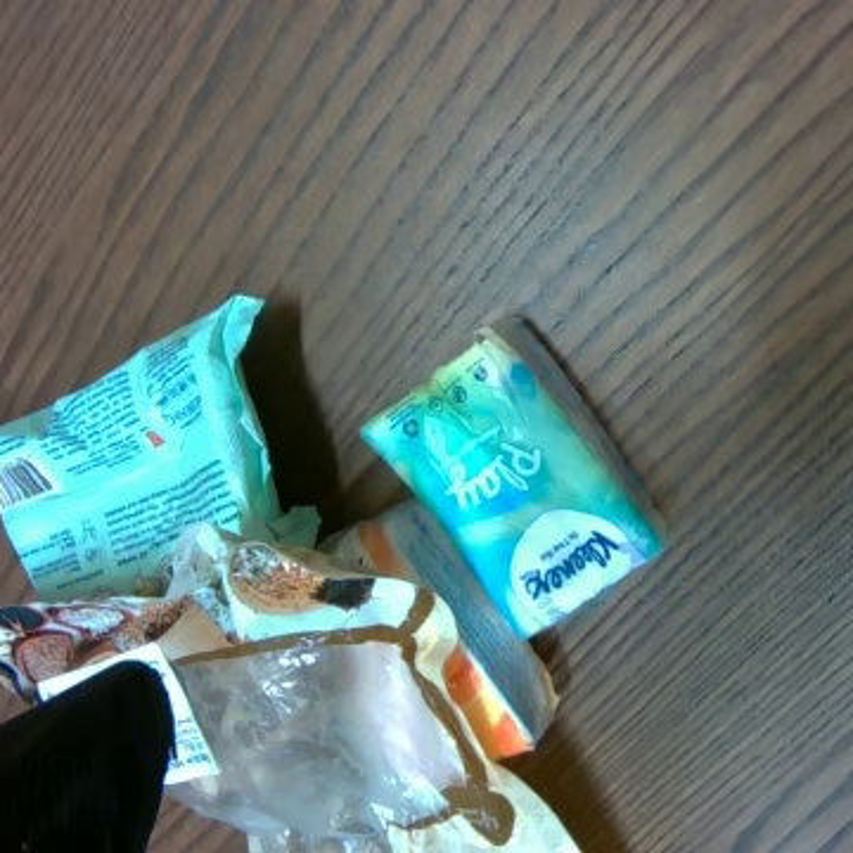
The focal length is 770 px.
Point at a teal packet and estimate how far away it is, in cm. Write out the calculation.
Location: (494, 441)
Endpoints: (436, 370), (607, 586)
Apparent size = sqrt((607 - 436)**2 + (586 - 370)**2) = 275 px
Physical size ~ 7.2 cm
Distance = focal length * physical size / apparent size = 770 * 7.2 / 275 = 20.2 cm
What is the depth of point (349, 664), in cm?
20.4
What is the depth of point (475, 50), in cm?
21.1
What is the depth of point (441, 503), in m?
0.203
